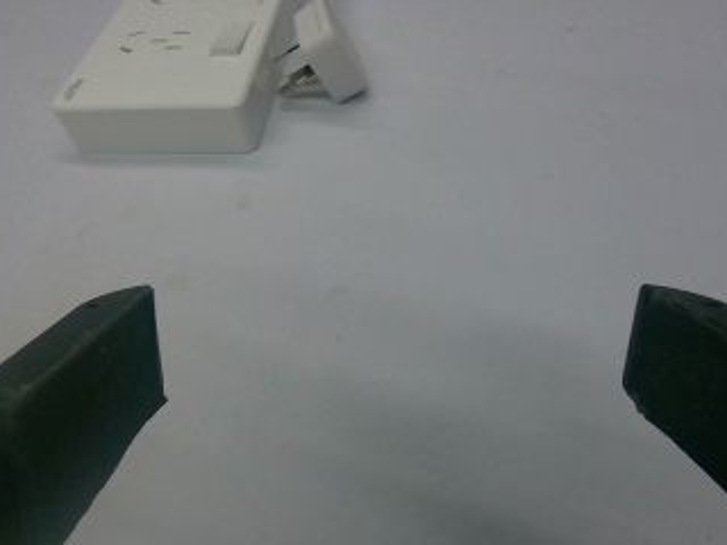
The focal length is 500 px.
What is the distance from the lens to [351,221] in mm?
185

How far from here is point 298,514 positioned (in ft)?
0.415

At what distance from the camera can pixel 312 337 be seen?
15.7 centimetres

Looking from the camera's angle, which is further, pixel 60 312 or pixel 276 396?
pixel 60 312

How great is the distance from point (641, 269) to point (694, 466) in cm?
6.3

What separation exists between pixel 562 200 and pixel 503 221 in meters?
0.025

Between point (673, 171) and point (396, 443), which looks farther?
point (673, 171)

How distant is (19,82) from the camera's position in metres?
0.261

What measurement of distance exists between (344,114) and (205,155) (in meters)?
0.064

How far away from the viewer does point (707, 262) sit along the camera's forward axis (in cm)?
16.5

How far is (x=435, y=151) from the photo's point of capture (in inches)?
8.06

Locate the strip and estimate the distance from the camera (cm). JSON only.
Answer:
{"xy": [171, 78], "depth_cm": 20.9}

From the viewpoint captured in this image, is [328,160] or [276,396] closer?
[276,396]

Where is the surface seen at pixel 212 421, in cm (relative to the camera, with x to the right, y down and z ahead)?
(-4.4, 4.4, 14.3)

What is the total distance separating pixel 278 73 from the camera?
240 mm

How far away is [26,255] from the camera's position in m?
0.186

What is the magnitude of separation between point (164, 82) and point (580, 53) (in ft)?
0.633

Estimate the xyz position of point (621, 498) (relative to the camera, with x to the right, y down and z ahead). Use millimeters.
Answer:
(64, 56, 125)
